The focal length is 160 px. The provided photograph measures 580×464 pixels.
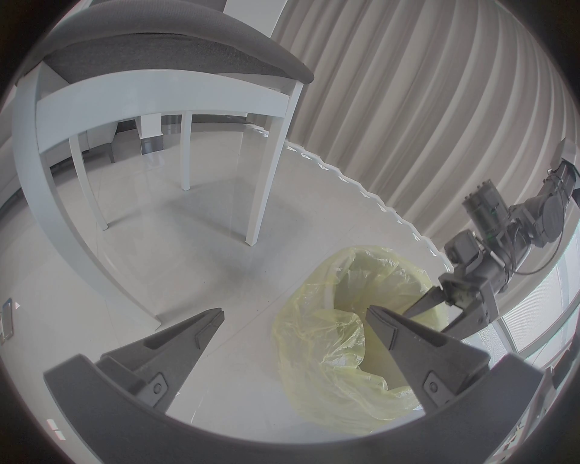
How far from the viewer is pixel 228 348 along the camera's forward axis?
26.2 cm

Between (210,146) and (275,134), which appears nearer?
(275,134)

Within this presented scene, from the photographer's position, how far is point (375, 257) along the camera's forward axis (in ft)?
0.76

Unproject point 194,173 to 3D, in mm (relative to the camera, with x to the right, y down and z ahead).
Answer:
(-455, -278, 646)

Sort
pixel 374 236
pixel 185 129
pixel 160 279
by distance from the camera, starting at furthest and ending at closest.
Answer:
pixel 374 236, pixel 185 129, pixel 160 279

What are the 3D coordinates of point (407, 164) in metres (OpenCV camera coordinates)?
(0.851, -0.494, 0.931)

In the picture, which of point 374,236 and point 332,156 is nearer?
point 374,236

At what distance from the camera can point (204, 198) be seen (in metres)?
0.55

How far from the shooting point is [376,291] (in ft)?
0.86

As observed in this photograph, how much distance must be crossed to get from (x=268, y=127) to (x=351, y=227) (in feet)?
5.08

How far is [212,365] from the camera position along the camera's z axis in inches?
8.96

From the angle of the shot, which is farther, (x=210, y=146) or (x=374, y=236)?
(x=210, y=146)

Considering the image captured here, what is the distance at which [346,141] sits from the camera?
117.3 centimetres

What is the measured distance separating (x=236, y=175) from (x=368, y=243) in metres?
0.72

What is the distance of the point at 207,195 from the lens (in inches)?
22.32

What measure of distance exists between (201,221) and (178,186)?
0.795ft

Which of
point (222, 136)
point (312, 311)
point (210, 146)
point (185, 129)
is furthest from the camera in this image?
point (222, 136)

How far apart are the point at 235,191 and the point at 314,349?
2.110ft

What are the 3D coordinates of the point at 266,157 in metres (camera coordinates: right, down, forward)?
(-0.050, -0.152, 0.302)

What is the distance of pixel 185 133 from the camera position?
39.8 cm

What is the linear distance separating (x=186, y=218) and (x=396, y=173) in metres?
1.35

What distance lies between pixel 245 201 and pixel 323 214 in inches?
14.47

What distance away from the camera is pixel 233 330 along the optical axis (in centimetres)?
29.3
